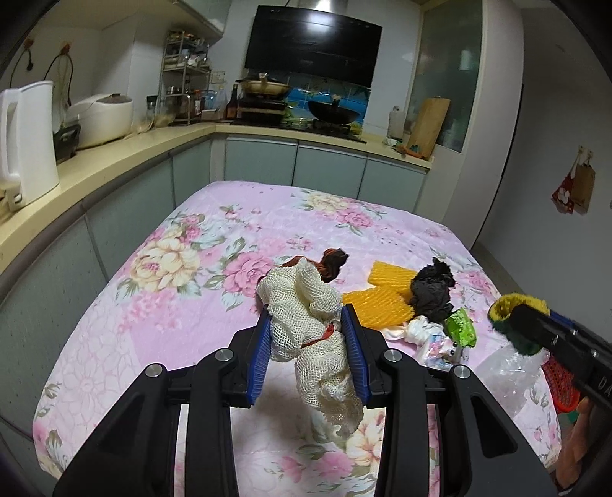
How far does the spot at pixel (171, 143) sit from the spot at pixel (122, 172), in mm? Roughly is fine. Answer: approximately 270mm
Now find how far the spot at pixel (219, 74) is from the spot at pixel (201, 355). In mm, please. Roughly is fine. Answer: approximately 1744mm
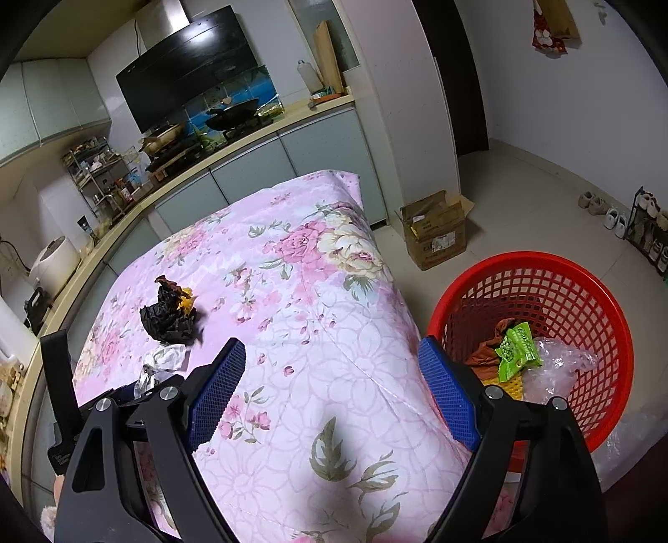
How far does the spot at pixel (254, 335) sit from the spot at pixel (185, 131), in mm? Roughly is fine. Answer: approximately 1460mm
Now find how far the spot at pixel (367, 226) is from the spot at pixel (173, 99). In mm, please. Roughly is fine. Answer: approximately 1574mm
